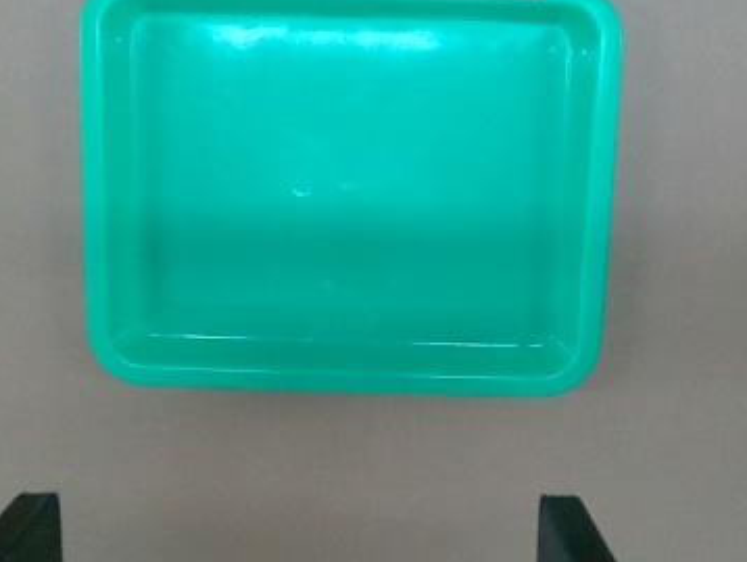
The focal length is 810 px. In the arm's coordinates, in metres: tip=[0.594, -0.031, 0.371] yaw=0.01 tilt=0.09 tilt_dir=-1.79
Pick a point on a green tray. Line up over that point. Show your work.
Green tray: at (349, 170)
Spot straight below the gripper: (348, 201)
Error right in the image ~ 0.000 m
Error up in the image ~ 0.021 m
Image right, in the arm's axes = (cos(yaw), sin(yaw)) = (cos(0.01), sin(0.01)) = (1.000, 0.010)
Image up, in the arm's axes = (-sin(yaw), cos(yaw)) = (-0.010, 1.000)
Move = error right * image right + error up * image up = 0.000 * (1.000, 0.010) + 0.021 * (-0.010, 1.000) = (0.000, 0.021) m
New position = tip + move = (0.594, -0.031) + (0.000, 0.021) = (0.594, -0.010) m
Distance to move = sqrt(0.000**2 + 0.021**2) = 0.021 m
Lined up to begin with (within 0.02 m)? 0.021 >= 0.02, so no
